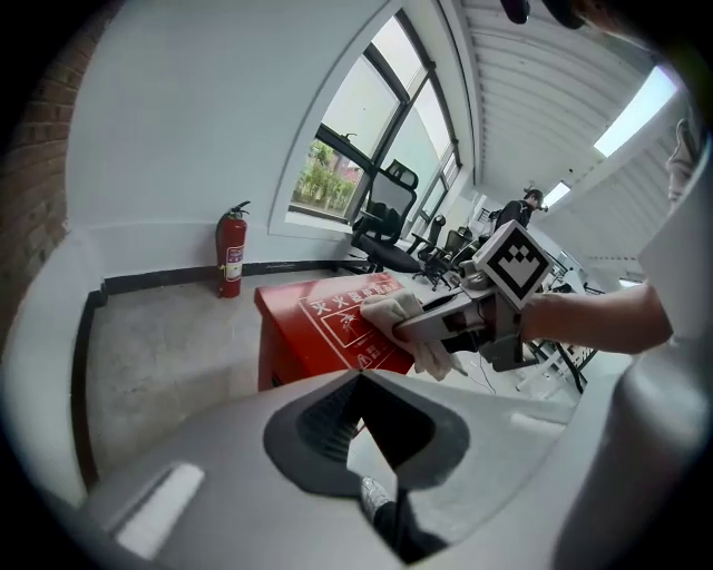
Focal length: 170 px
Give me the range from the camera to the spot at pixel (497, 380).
119.9 cm.

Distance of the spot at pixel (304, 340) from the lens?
17.0 cm.

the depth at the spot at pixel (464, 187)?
318.8 cm.

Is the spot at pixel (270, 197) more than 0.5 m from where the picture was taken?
Yes.

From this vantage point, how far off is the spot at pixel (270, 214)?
87.5 cm.

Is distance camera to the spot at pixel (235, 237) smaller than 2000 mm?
Yes.

